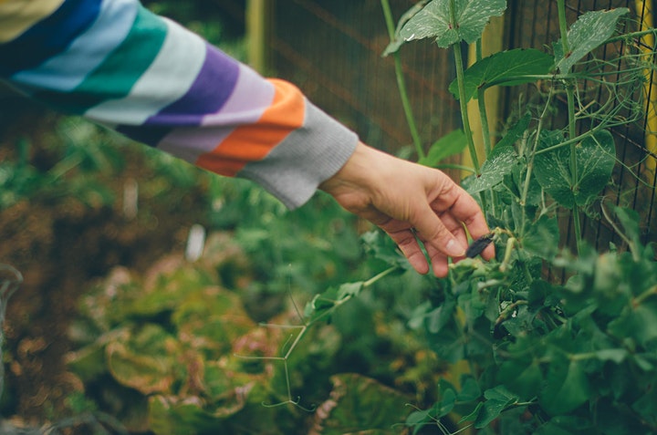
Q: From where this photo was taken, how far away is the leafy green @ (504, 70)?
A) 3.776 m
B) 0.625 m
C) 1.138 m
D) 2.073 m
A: C
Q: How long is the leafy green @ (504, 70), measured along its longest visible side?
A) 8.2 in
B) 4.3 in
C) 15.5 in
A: B
